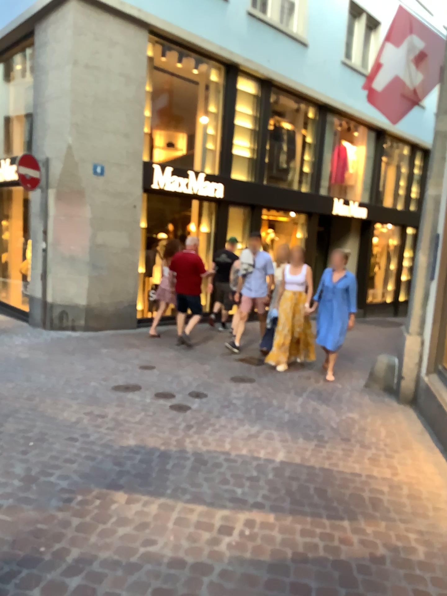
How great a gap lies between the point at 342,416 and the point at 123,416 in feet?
6.25

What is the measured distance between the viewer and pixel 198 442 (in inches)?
137

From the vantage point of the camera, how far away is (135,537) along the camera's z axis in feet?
7.33

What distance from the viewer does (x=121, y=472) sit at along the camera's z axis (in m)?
2.90

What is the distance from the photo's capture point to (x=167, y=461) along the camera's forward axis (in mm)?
3113

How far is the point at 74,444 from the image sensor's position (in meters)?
3.24

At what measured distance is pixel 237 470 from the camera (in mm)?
3051

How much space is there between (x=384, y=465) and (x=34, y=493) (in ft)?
7.22

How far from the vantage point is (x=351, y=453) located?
3.46 m

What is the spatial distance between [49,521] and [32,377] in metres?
2.71

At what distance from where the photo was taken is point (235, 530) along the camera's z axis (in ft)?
7.73

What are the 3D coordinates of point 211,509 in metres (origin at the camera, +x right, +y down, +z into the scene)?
(-0.06, 1.14, 2.54)

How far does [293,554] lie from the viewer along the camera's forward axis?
7.19 feet

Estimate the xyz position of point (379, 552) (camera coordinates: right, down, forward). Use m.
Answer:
(0.73, 1.20, 2.25)

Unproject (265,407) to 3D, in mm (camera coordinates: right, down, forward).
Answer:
(392, 1063, 4465)
